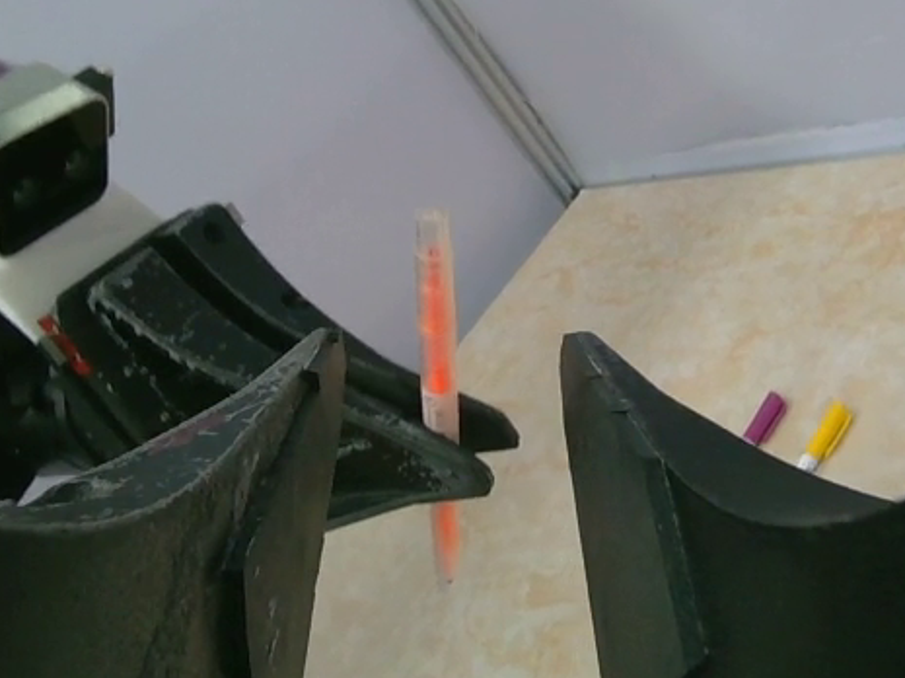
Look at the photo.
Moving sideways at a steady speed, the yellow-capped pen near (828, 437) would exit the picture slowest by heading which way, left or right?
left
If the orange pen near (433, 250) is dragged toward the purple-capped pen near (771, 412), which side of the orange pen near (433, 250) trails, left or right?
left
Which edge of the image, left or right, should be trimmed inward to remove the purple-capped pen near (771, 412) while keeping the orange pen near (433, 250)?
right
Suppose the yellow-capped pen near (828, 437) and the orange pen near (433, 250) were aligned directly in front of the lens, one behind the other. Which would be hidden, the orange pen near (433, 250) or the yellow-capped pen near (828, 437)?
the yellow-capped pen
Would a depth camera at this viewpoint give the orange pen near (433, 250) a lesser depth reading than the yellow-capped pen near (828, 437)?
yes
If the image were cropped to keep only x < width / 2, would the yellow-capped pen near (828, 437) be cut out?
yes
